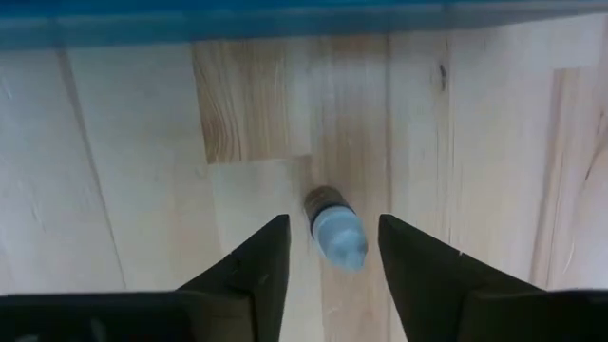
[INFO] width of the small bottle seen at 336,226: 2 cm
